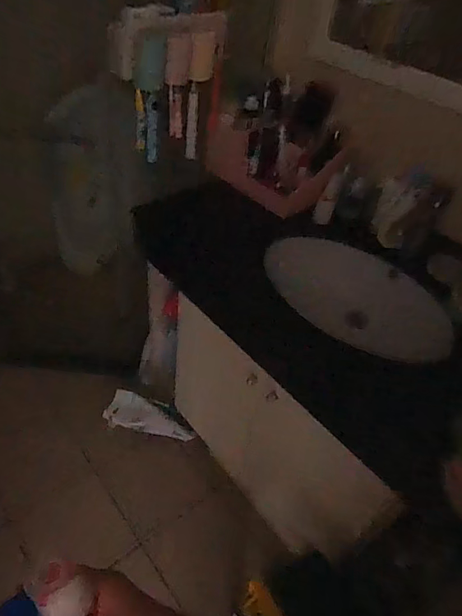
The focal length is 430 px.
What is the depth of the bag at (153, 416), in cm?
149.7
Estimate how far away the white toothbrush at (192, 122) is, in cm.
111.4
